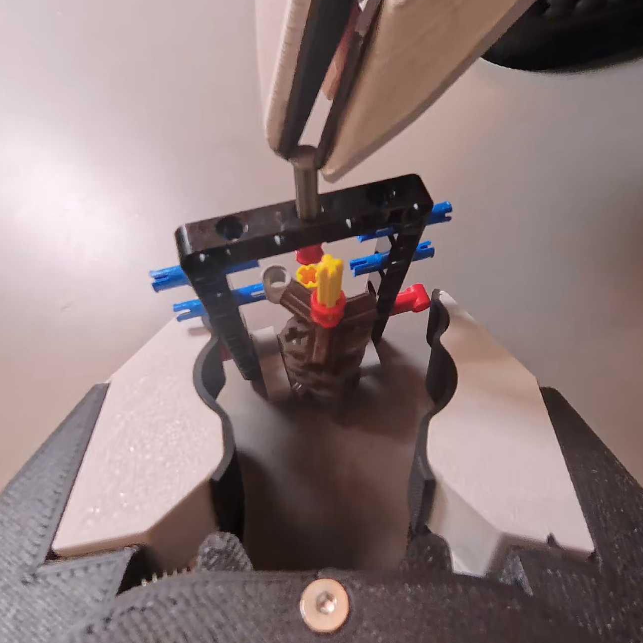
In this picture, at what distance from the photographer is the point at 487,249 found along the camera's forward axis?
7.39 inches

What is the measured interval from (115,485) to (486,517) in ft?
0.20

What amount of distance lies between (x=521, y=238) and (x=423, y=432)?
14.6 centimetres

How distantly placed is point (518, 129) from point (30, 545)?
0.848 ft

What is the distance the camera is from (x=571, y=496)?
66mm

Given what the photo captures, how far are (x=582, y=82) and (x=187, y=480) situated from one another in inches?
11.53

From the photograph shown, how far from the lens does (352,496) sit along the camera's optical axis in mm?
143

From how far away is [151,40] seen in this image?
0.25m

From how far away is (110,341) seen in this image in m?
0.17

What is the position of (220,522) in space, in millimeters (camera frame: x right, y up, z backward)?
(-18, -37, -73)

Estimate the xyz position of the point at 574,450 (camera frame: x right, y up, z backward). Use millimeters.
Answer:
(47, -24, -74)

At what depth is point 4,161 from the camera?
0.20 meters

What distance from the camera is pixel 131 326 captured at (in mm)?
170

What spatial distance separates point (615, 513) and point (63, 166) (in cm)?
25.0

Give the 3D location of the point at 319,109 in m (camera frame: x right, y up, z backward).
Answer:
(-0.001, 0.133, -0.257)

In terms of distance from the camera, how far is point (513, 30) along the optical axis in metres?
0.23

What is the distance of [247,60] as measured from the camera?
24.0 cm
